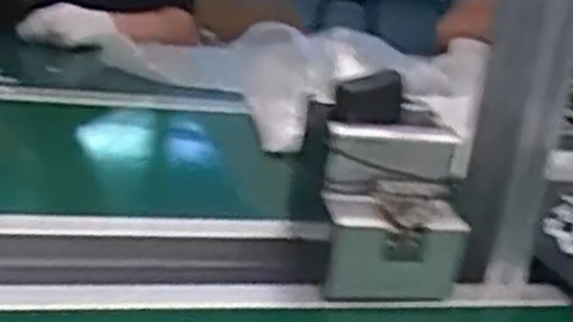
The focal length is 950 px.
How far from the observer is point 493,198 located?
0.94 metres

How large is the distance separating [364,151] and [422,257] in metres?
0.11

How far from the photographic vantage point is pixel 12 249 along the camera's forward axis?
3.006ft

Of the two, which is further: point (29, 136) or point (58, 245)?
point (29, 136)

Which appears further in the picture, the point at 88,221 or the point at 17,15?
the point at 17,15

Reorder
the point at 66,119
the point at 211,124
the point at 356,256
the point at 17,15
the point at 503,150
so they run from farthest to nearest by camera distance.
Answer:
the point at 66,119
the point at 17,15
the point at 211,124
the point at 503,150
the point at 356,256

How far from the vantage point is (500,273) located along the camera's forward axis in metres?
0.93

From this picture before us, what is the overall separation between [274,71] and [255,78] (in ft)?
0.11

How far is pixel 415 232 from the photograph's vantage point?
846 millimetres

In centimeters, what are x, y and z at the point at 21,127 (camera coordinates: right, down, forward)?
(-45.9, -5.8, 168.9)

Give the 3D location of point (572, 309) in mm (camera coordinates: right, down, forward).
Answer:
(280, 146, 912)

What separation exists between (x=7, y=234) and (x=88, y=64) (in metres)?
0.73

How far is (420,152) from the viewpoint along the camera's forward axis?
850mm

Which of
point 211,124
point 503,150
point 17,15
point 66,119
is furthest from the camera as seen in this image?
point 66,119

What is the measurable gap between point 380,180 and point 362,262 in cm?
7.6

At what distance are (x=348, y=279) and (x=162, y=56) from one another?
0.75m

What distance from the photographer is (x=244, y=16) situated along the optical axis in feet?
6.60

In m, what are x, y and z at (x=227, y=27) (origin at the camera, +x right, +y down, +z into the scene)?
(-0.124, -0.282, 2.027)

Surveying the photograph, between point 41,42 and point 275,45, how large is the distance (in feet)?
1.40

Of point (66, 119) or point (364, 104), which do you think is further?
point (66, 119)

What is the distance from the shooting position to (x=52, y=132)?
174.2 centimetres

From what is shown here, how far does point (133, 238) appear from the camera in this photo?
0.94 metres

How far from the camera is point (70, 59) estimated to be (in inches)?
64.25
